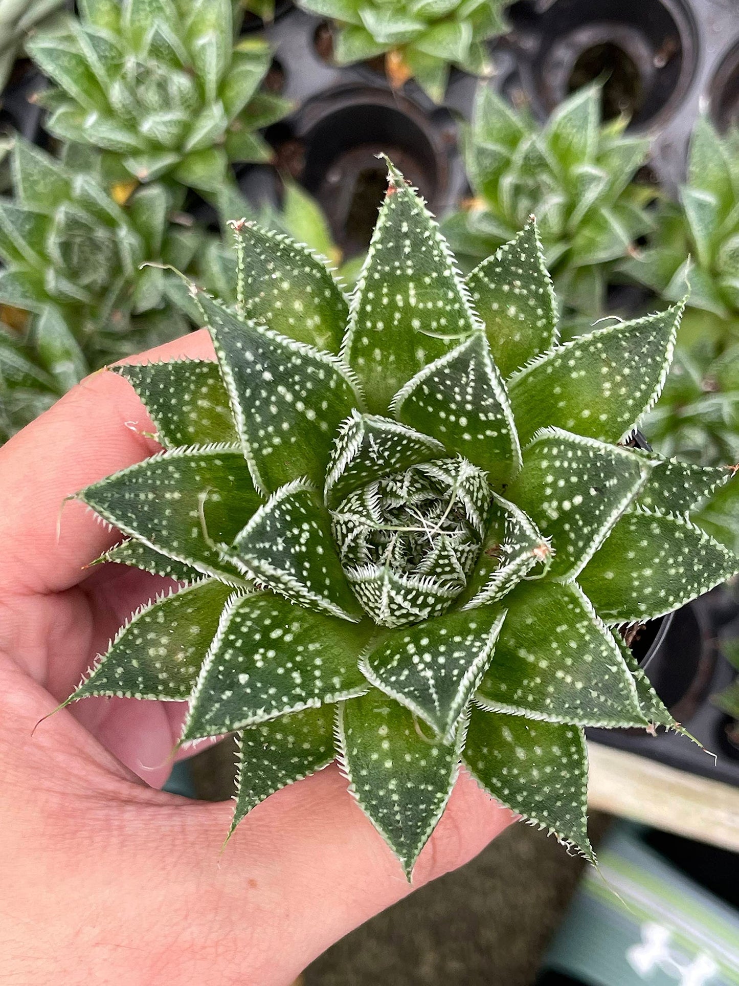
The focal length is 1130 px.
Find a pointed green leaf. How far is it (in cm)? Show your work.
Location: (403, 299)
Edge pixels: (383, 413), (401, 175)
Size in the image = √((401 - 383)² + (413 - 175)²) = 239 px
Real size ≈ 3.2 cm
Distance from the camera = focal length · real size / size in the image = 1130 · 3.2 / 239 = 15.1 cm
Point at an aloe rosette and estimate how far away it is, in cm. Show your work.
Location: (555, 189)
Edge pixels: (478, 91), (681, 296)
Size in the image = √((681 - 478)² + (296 - 91)²) = 289 px
Real size ≈ 5.9 cm
Distance from the camera = focal length · real size / size in the image = 1130 · 5.9 / 289 = 23.1 cm
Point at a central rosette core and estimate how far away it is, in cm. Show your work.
Location: (413, 539)
Edge pixels: (365, 609), (466, 461)
Size in the image = √((466 - 365)² + (609 - 461)²) = 179 px
Real size ≈ 2.5 cm
Distance from the camera = focal length · real size / size in the image = 1130 · 2.5 / 179 = 15.8 cm
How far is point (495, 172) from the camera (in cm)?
23.4
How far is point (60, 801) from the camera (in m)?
0.165
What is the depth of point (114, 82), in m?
0.231
